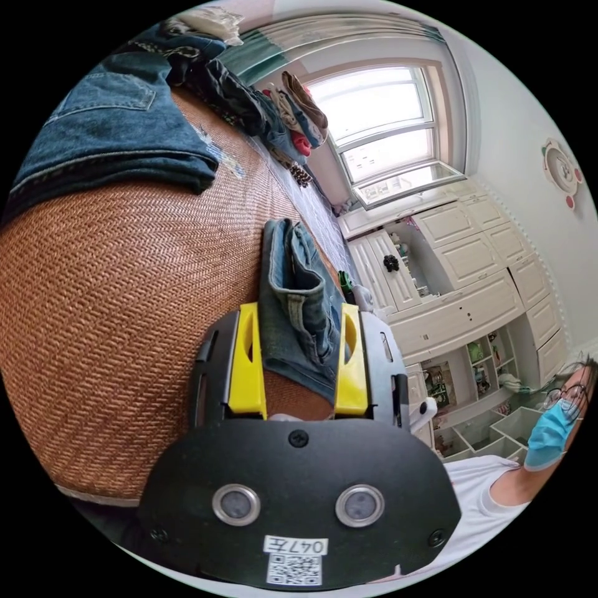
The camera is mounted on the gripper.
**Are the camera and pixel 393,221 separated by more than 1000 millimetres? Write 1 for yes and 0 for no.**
1

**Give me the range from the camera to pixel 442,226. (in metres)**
1.934 metres

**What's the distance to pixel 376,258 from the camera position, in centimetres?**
233.4 centimetres

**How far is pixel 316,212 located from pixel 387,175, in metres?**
2.358 metres

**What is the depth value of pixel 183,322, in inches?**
5.2 inches

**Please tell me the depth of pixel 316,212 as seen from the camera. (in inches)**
59.4 inches

